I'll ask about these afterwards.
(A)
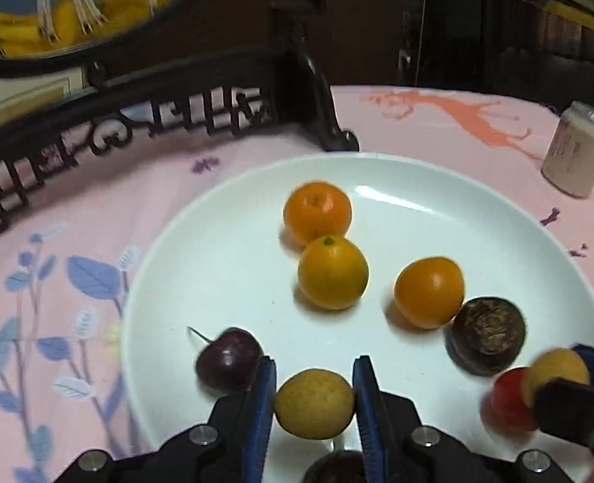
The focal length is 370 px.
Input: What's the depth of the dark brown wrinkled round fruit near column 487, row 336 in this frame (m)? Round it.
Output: 0.16 m.
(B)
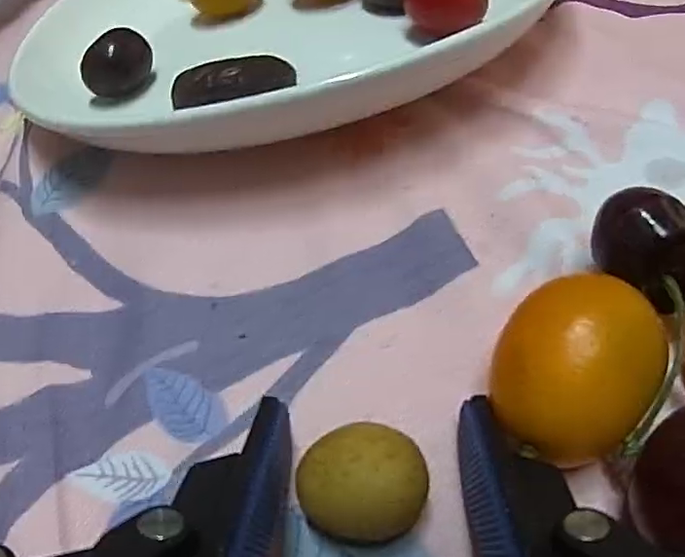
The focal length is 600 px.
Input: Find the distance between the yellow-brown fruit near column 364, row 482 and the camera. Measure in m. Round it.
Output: 0.10 m.
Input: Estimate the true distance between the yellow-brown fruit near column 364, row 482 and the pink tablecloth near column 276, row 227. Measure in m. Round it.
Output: 0.09 m.
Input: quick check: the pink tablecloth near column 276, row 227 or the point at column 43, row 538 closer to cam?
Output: The point at column 43, row 538.
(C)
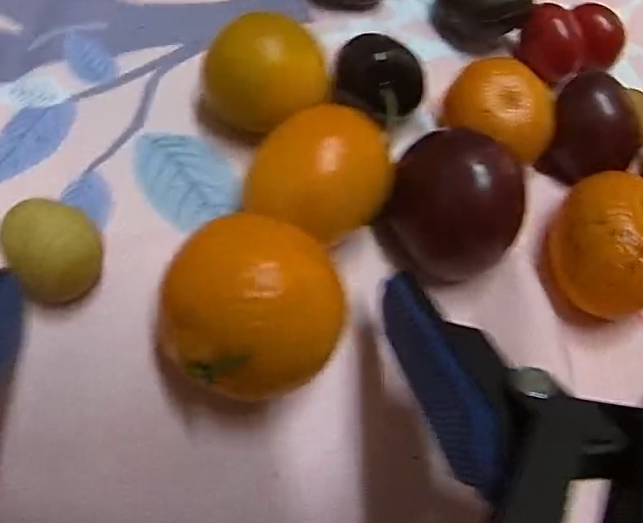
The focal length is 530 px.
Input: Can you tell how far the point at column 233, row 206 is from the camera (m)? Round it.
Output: 0.15 m.
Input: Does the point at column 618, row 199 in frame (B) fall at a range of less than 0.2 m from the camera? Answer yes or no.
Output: Yes.
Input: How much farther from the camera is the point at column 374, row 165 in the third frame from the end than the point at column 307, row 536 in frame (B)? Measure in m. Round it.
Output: 0.14 m.
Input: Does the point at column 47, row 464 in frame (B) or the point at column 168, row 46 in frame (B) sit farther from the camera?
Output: The point at column 168, row 46 in frame (B).
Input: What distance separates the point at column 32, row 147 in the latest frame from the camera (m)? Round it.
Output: 0.14 m.
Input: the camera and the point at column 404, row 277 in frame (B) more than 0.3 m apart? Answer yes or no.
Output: No.
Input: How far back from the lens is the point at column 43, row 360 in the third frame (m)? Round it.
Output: 0.12 m.
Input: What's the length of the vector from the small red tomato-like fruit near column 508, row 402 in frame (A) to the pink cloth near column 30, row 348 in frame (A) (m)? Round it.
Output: 0.25 m.
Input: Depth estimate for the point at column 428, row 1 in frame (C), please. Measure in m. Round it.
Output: 0.21 m.
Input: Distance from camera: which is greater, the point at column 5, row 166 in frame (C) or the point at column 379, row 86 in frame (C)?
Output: The point at column 379, row 86 in frame (C).
